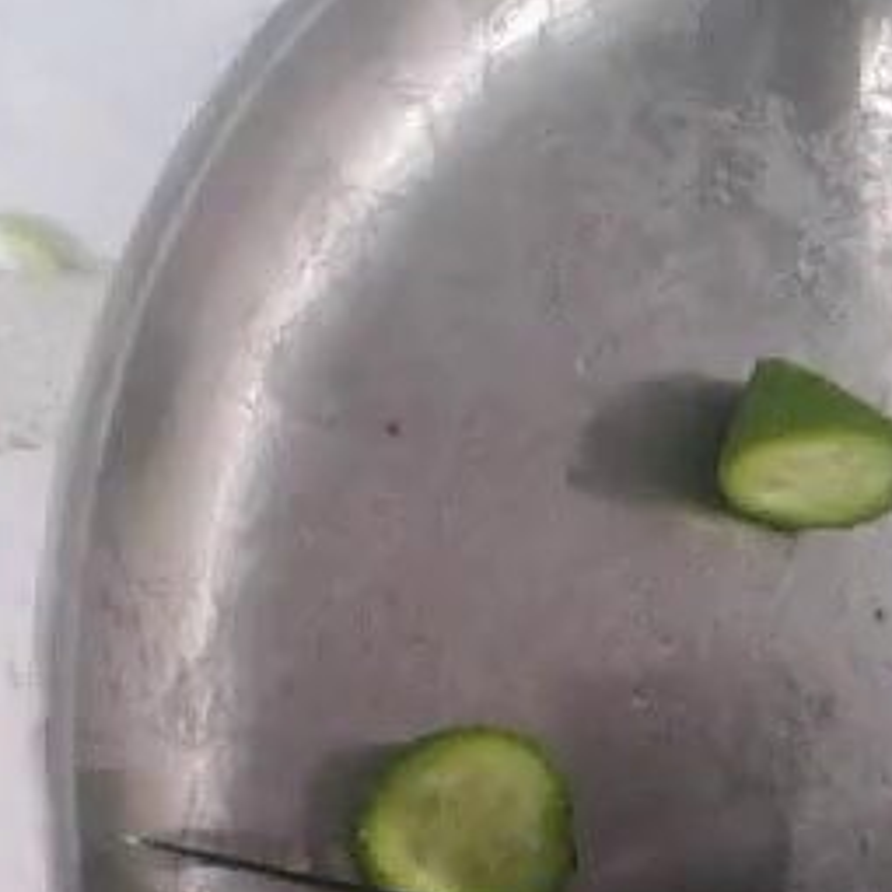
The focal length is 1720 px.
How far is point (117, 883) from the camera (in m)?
0.174
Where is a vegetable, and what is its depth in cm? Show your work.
Location: (813, 456)
Edge pixels: (788, 528), (848, 394)
Apparent size = √((848 − 788)² + (528 − 394)²) = 147 px
Actual size ≈ 1.7 cm
Distance = focal length × actual size ÷ apparent size = 1720 × 1.7 ÷ 147 = 19.9 cm
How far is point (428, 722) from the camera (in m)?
0.193
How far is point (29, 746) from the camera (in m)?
0.181
